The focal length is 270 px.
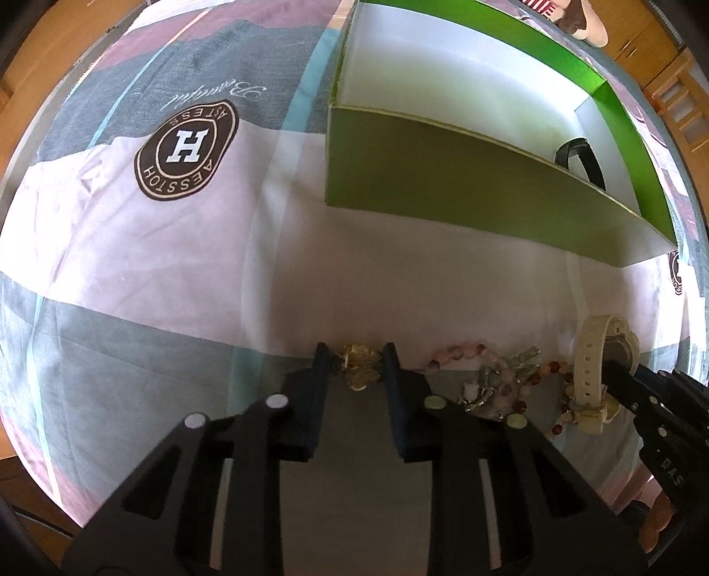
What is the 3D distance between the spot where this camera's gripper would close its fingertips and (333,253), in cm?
5.0

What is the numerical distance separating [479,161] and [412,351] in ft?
0.296

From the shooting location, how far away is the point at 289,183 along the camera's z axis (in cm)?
13.7

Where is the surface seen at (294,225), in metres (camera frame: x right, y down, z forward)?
(-0.030, -0.028, 0.133)

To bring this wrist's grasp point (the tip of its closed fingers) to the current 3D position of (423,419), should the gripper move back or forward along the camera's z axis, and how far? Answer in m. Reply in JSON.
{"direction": "back", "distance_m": 0.059}

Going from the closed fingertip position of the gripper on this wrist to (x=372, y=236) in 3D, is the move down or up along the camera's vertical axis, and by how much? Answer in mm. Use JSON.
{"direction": "up", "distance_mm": 58}

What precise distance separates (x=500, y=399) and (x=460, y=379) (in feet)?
0.105

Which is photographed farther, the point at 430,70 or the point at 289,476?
the point at 430,70

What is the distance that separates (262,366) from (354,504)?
90 mm

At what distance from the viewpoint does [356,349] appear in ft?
0.391

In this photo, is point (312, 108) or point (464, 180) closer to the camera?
point (464, 180)

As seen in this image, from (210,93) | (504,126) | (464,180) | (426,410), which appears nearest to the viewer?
(426,410)

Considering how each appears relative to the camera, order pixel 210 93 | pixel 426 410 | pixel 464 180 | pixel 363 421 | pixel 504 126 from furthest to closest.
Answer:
pixel 504 126 > pixel 210 93 > pixel 363 421 > pixel 464 180 > pixel 426 410

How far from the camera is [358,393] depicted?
0.121 m

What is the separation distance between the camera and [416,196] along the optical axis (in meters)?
0.118

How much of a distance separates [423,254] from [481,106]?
14.7 cm

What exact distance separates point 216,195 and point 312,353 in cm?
9.8

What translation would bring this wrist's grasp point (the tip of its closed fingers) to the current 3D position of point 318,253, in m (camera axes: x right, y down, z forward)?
(-0.017, -0.049, 0.001)

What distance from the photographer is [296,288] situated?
0.127 metres

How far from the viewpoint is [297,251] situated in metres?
0.130

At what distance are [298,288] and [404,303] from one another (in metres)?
0.052

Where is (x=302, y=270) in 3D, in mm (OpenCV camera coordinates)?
(-25, -6, 129)

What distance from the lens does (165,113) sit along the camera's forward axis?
5.43 inches

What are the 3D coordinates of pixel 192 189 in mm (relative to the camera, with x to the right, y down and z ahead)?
(-93, -53, 130)

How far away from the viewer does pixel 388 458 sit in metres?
0.116

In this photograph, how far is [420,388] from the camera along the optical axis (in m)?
0.085

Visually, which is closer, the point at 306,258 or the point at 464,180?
the point at 464,180
